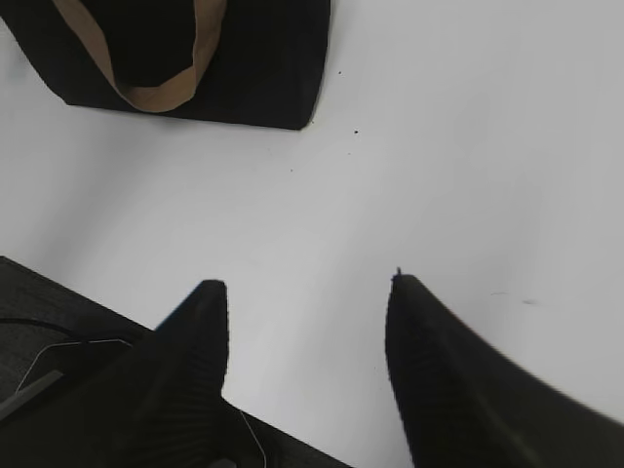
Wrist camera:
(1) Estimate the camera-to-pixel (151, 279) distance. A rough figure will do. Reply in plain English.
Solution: Estimated at 18 inches.
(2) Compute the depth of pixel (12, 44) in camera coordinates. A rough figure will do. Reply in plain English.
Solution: Roughly 20 inches from the viewpoint.
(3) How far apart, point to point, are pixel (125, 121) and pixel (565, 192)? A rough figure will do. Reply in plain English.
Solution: Approximately 17 inches.
